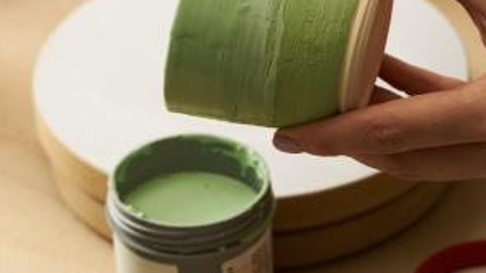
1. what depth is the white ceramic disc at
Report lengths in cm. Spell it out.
One hundred nine centimetres.
